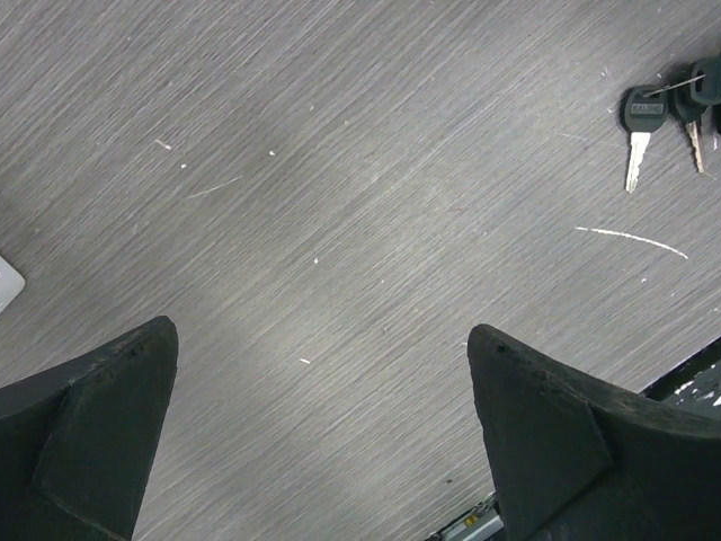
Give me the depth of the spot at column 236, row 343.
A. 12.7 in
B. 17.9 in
A. 12.7 in

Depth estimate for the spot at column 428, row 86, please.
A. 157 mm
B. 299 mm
B. 299 mm

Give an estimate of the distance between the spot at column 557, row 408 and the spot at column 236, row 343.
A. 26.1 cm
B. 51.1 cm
A. 26.1 cm

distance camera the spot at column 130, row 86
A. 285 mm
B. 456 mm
A. 285 mm

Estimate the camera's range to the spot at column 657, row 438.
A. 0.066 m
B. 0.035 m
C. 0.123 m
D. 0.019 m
A. 0.066 m

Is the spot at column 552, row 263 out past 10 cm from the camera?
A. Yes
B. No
A. Yes

